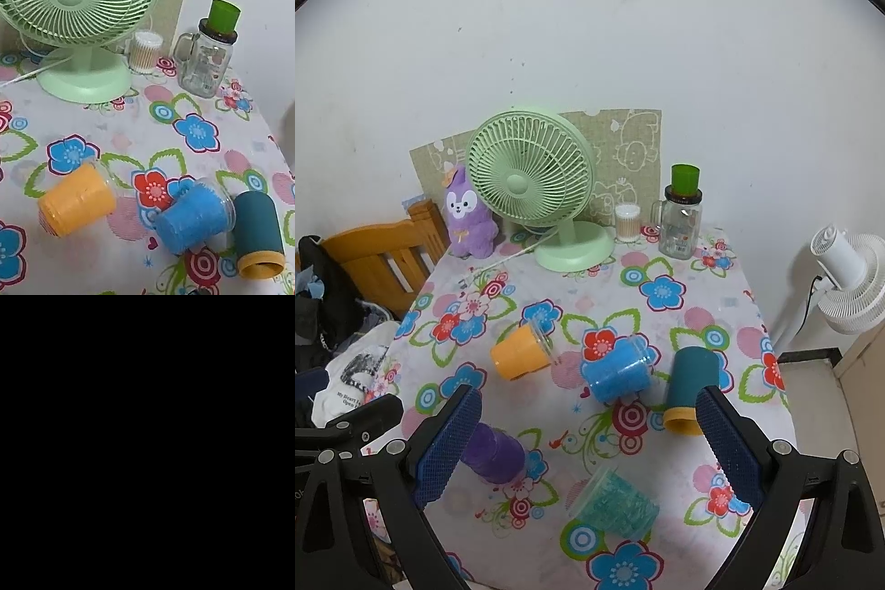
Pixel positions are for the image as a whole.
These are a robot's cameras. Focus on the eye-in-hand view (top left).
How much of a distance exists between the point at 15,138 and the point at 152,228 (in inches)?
9.49

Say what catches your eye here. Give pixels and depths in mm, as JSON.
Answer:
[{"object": "cotton-swab jar", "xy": [145, 52], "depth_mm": 599}, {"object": "blue cup", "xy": [194, 217], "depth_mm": 361}, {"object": "orange cup", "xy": [76, 200], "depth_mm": 336}, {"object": "floral tablecloth", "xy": [3, 127], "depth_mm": 455}]

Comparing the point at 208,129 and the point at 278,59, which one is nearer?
the point at 208,129

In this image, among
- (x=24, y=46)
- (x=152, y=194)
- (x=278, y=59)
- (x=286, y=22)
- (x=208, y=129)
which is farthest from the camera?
(x=278, y=59)

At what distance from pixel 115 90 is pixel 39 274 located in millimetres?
345

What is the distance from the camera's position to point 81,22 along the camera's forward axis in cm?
38.3

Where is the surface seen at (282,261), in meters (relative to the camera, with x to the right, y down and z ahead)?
(0.180, 0.132, 0.359)

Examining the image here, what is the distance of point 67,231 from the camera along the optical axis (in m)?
0.339

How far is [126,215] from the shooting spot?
404mm

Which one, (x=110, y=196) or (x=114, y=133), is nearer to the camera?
(x=110, y=196)

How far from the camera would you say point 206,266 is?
385 mm

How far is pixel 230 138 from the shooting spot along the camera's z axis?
56.5cm

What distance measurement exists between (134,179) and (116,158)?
0.044 m

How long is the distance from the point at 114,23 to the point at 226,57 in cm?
25.4

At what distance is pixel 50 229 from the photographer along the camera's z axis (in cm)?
36.3

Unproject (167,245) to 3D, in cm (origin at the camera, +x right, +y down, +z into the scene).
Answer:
(2.8, 11.9, 38.3)

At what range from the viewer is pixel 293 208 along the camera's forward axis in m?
0.496

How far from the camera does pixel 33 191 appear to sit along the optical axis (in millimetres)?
393
